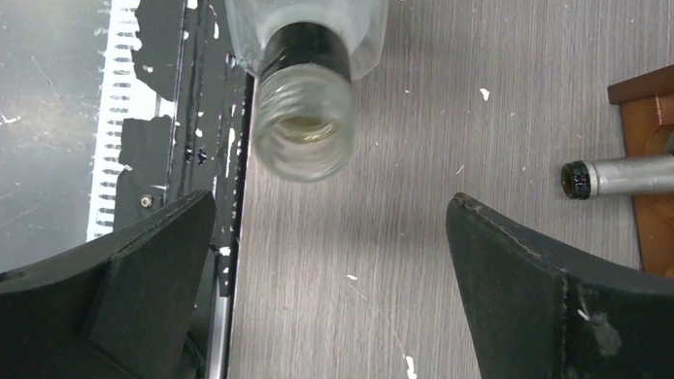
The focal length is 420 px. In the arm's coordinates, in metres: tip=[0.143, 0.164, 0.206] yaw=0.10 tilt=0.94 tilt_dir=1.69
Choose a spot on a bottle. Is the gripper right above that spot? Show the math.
Bottle: at (641, 175)
Going straight down, the gripper lands at: (338, 188)
Gap right in the image ≈ 0.212 m
Gap up in the image ≈ 0.009 m
Image right, in the arm's axes = (cos(yaw), sin(yaw)) = (cos(0.10), sin(0.10)) = (0.995, 0.100)
Image up, in the arm's axes = (-sin(yaw), cos(yaw)) = (-0.100, 0.995)
Move = gap right · image right + gap up · image up = 0.212 · (0.995, 0.100) + 0.009 · (-0.100, 0.995) = (0.210, 0.030) m
New position = tip + move = (0.143, 0.164) + (0.210, 0.030) = (0.353, 0.194) m
Length of the move = √(0.210² + 0.030²) = 0.212 m
Lined up (within 0.02 m)? 0.212 ≥ 0.02, so no
